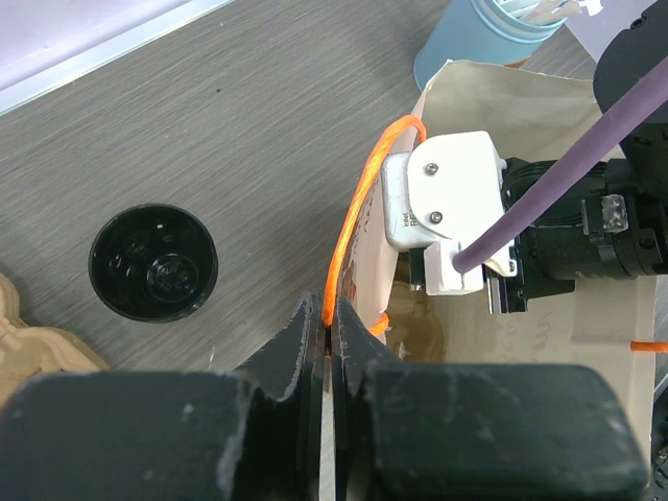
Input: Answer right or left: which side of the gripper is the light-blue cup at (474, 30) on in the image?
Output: Right
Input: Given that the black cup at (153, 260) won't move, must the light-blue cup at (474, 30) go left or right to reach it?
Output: Left
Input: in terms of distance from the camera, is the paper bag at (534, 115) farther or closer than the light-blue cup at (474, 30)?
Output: Closer
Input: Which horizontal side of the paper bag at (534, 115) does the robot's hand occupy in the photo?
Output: Left
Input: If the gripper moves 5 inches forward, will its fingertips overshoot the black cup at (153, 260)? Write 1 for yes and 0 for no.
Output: 0
